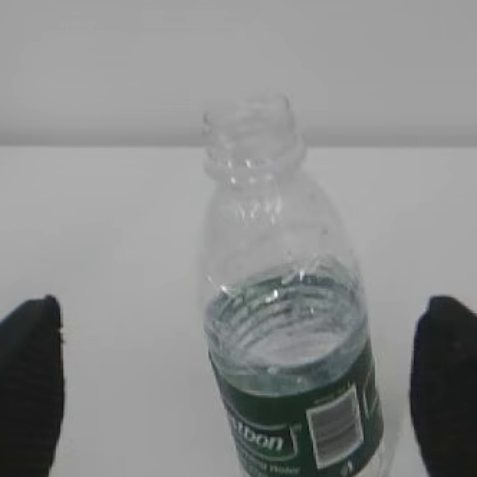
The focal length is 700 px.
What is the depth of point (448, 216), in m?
0.448
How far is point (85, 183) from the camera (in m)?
0.581
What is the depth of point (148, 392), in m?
0.358
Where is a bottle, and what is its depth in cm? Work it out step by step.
Pixel: (282, 288)
Endpoints: (205, 323), (364, 300)
Size in pixels = √((364 - 205)² + (323 - 300)²) = 161 px
Actual size ≈ 5.9 cm
Depth = focal length · actual size / size in pixels = 700 · 5.9 / 161 = 25.7 cm
